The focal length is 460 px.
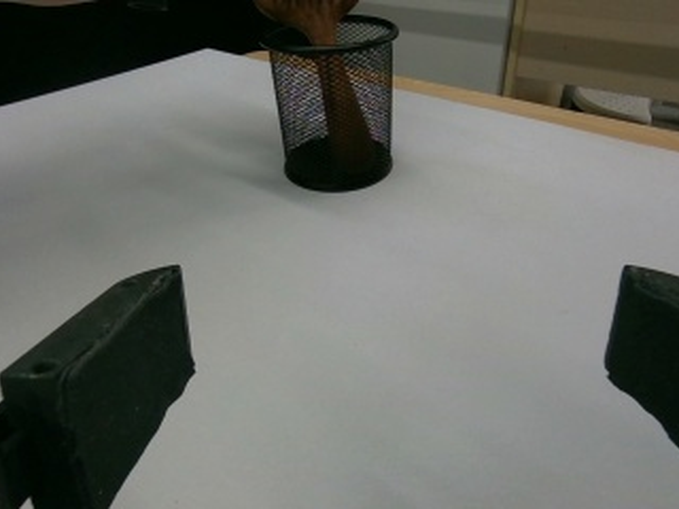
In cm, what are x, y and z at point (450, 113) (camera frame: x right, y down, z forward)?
(10.6, -13.4, 43.5)

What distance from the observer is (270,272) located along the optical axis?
262 mm

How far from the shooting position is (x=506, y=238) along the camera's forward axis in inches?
10.72

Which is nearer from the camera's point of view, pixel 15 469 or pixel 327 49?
pixel 15 469

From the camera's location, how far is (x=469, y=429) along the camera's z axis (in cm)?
17.7

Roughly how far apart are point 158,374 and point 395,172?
291 millimetres

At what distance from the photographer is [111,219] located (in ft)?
1.042

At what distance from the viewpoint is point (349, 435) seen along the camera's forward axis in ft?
0.587

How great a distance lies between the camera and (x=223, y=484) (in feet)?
0.549

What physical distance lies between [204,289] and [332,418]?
10.8 centimetres

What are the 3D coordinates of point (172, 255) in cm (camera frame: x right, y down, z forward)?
(-9.9, 0.1, 28.0)

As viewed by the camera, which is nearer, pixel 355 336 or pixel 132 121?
pixel 355 336

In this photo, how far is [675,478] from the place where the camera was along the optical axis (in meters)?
0.156

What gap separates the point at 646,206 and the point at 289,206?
0.234 m

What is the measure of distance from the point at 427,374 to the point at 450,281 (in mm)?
64

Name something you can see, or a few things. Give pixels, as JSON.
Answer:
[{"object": "mesh cup", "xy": [338, 109]}]

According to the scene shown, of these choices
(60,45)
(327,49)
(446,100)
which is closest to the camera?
(327,49)

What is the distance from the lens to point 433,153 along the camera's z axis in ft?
1.203
